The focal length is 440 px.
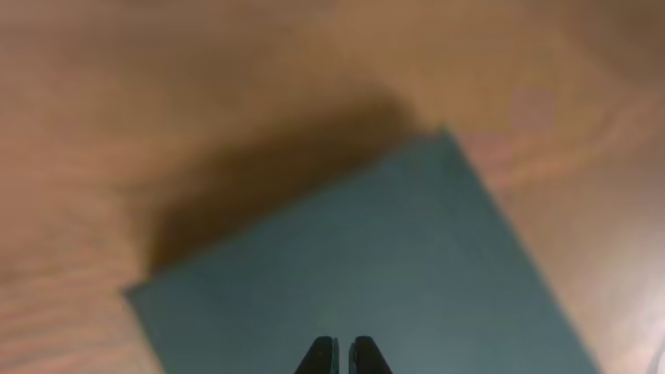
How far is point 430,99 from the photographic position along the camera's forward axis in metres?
0.354

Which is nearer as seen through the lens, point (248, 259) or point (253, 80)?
point (248, 259)

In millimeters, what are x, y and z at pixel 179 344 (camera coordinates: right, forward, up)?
(-68, 194, -71)

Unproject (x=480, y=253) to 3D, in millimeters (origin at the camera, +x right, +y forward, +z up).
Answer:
(84, 245, -38)

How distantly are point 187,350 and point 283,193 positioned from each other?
5.35 inches

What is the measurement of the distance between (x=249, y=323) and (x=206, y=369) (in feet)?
0.089

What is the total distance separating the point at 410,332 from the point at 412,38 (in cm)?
23.9

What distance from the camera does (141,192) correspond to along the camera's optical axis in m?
0.282

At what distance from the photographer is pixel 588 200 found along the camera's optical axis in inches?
15.13

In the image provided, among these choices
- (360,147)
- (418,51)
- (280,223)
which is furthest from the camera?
(418,51)

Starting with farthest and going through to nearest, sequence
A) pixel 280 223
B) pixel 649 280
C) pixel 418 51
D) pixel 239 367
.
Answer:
pixel 649 280, pixel 418 51, pixel 280 223, pixel 239 367

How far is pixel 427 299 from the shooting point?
0.761 ft

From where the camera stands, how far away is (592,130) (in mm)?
399

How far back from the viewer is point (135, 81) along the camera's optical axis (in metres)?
0.293

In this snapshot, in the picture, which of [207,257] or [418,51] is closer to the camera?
[207,257]

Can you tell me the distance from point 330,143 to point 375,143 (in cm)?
3.5

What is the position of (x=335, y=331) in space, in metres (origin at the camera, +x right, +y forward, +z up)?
(0.002, 0.214, -0.071)

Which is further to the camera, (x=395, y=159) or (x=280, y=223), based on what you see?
(x=395, y=159)

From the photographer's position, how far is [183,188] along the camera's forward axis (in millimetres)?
290

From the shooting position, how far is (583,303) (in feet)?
1.199

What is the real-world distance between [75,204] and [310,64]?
0.605 ft

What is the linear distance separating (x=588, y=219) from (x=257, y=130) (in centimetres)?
29.6

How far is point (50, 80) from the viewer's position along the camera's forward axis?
27.9 centimetres
